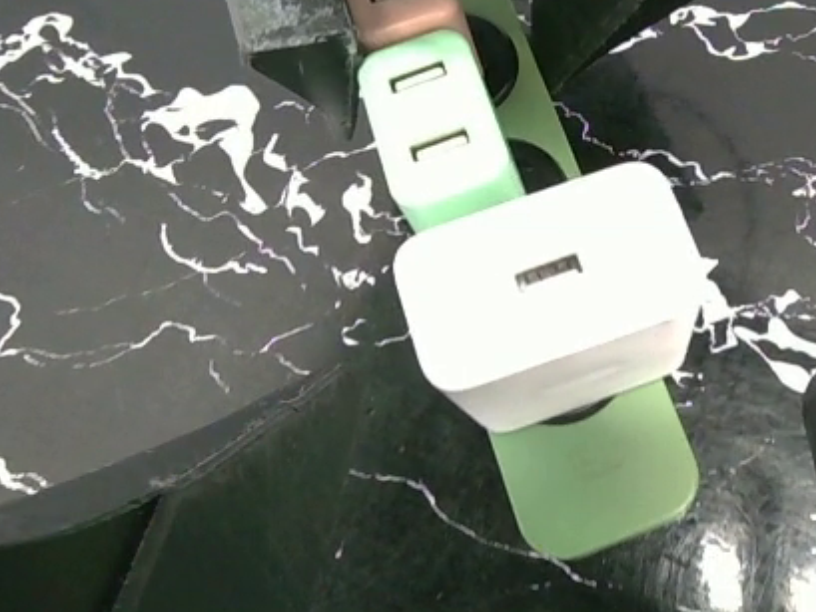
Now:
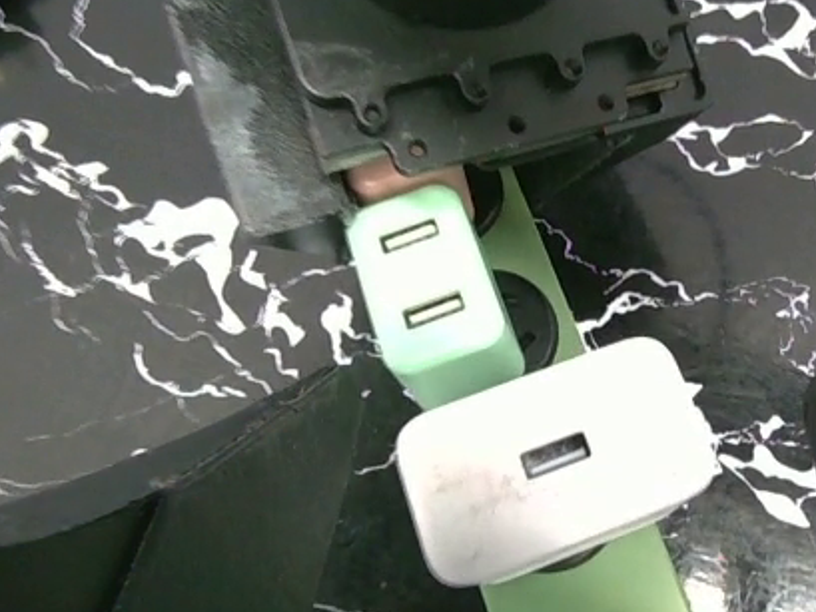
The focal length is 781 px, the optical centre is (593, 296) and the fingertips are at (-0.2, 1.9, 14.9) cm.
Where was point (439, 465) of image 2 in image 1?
[434, 280]
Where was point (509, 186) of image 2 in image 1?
[525, 60]
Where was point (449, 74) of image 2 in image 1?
out of view
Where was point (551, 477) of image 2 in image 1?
[542, 289]
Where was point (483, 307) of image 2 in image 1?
[488, 142]
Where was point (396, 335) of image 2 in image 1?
[402, 168]
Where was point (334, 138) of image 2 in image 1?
out of view
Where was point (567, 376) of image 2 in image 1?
[562, 197]
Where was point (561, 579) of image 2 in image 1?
[569, 432]
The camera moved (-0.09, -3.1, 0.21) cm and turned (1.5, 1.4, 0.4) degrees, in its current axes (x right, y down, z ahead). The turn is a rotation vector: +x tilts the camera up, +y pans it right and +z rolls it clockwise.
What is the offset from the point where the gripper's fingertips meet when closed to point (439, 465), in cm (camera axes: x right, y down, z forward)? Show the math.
Match in image 1: (434, 280)
Lens distortion: small
Without the rotation = (434, 280) rotated by (-1.5, -1.4, -0.4) degrees = (414, 302)
Disparity in y = 302 - 465 = -163 px
Pixels from centre = 302 - 296 = 6 px
Depth = (focal length * move down - pixels from centre * move ahead) / disparity = (781 * (-3.1) - 6 * 0.21) / (-163) = (-2421.1 - 1.26) / (-163) = -2422.36 / (-163) = 14.9 cm
Right of the camera = (x - centre x) * depth / focal length = (439 - 593) * 14.9 / 781 = -2.9 cm
Down from the camera = (y - centre y) * depth / focal length = (465 - 296) * 14.9 / 781 = 3.2 cm
Offset = (right, down, depth) - fingertips = (-2.9, 3.2, 14.9) - (-0.2, 1.9, 14.9) = (-2.7, 1.3, 0.0) cm
Between the fingers? maybe
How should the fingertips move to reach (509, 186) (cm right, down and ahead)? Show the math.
Match in image 1: (525, 60)
Lens distortion: small
Without the rotation = (525, 60) rotated by (-1.5, -1.4, -0.4) degrees = (505, 82)
Disparity in y = 82 - 186 = -104 px
Pixels from centre = 82 - 296 = -214 px
Depth = (focal length * move down - pixels from centre * move ahead) / disparity = (781 * (-3.1) - (-214) * 0.21) / (-104) = (-2421.1 - (-44.94)) / (-104) = -2376.16 / (-104) = 22.8 cm
Right of the camera = (x - centre x) * depth / focal length = (509 - 593) * 22.8 / 781 = -2.5 cm
Down from the camera = (y - centre y) * depth / focal length = (186 - 296) * 22.8 / 781 = -3.2 cm
Offset = (right, down, depth) - fingertips = (-2.5, -3.2, 22.8) - (-0.2, 1.9, 14.9) = (-2.3, -5.1, 7.9) cm
Between the fingers? no
